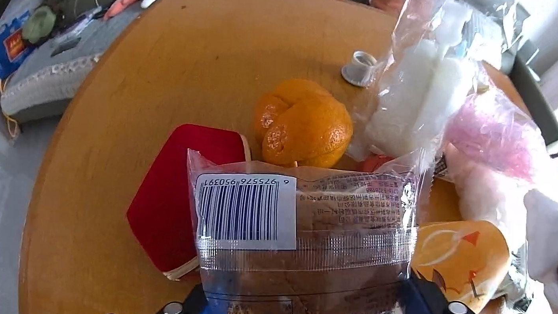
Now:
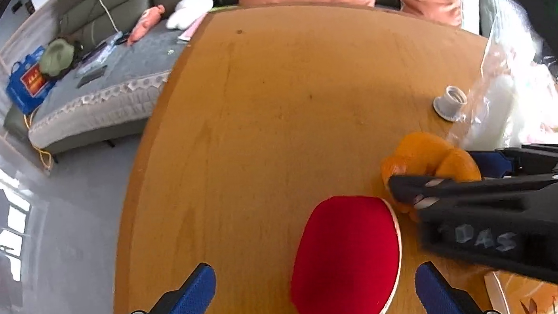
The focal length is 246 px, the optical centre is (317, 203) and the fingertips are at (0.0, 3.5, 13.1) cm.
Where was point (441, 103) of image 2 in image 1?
[349, 68]
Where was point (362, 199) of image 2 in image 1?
[219, 131]
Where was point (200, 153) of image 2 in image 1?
[112, 103]
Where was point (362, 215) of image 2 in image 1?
[213, 143]
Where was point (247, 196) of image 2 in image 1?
[135, 135]
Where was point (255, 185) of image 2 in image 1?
[143, 126]
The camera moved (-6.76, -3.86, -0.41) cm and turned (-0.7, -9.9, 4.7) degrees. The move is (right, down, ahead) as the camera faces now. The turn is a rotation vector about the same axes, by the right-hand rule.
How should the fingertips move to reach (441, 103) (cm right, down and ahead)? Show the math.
Same point in image 1: (349, 68)
Lens distortion: too large to triangulate
Depth ≈ 20.1 cm
Right of the camera ≈ 12.1 cm
Down from the camera ≈ -9.7 cm
From the fingertips = (right, down, depth) - fingertips = (12.1, -9.7, 20.1) - (0.0, 3.5, 13.1) = (12.1, -13.2, 7.0) cm
Between the fingers? no
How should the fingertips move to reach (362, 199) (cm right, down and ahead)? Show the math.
Same point in image 1: (219, 131)
Lens distortion: too large to triangulate
Depth ≈ 14.2 cm
Right of the camera = (x - centre x) × depth / focal length = (362 - 317) × 14.2 / 246 = 2.6 cm
Down from the camera = (y - centre y) × depth / focal length = (199 - 203) × 14.2 / 246 = -0.2 cm
From the fingertips = (right, down, depth) - fingertips = (2.6, -0.2, 14.2) - (0.0, 3.5, 13.1) = (2.6, -3.7, 1.1) cm
Between the fingers? no
